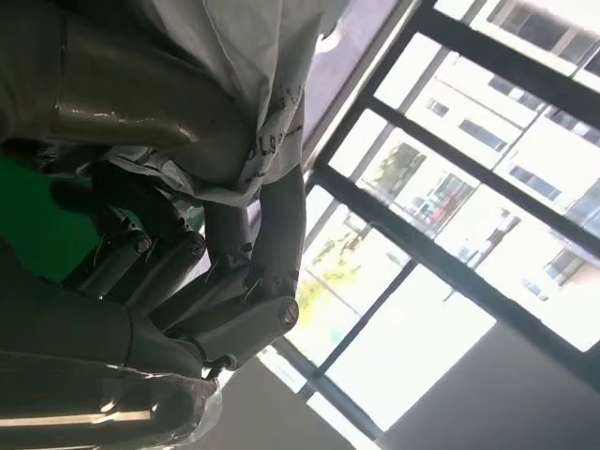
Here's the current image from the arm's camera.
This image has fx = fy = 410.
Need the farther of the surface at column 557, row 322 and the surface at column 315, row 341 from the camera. surface at column 315, row 341
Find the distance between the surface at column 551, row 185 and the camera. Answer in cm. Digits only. 177
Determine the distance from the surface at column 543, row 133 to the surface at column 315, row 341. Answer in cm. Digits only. 140
